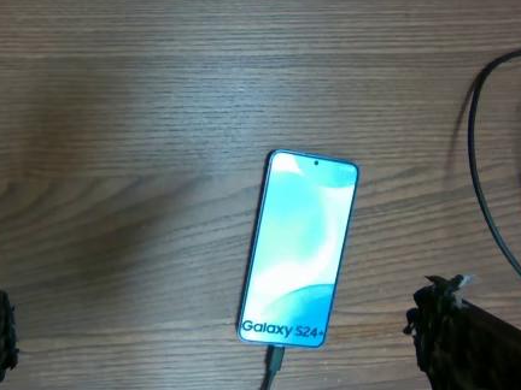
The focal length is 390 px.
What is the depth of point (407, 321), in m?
0.345
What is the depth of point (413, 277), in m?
0.341
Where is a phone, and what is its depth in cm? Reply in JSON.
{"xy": [311, 181], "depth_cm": 31.0}
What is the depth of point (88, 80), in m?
0.288
